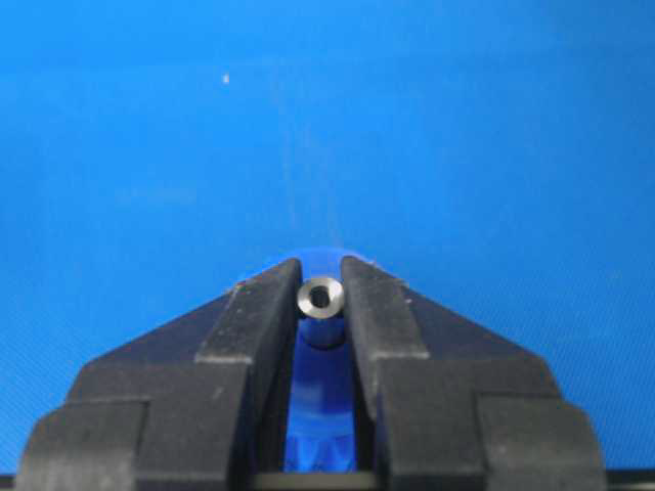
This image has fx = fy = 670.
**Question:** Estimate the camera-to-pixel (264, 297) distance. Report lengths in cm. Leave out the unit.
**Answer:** 12.6

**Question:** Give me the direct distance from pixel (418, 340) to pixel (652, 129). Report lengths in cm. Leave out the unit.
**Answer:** 21.7

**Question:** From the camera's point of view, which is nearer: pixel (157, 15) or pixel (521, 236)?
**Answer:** pixel (521, 236)

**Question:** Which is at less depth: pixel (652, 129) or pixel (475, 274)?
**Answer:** pixel (475, 274)

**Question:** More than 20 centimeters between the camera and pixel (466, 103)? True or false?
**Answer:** True.

